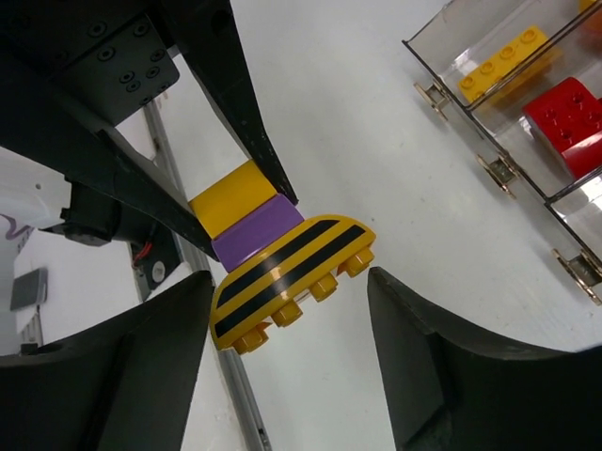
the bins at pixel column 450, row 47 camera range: 11.9 inches
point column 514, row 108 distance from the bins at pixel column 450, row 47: 2.9 inches
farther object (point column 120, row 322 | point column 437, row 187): point column 437, row 187
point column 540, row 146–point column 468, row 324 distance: 9.5 inches
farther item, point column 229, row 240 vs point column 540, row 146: point column 540, row 146
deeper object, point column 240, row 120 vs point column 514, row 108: point column 514, row 108
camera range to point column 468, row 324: 3.5 inches
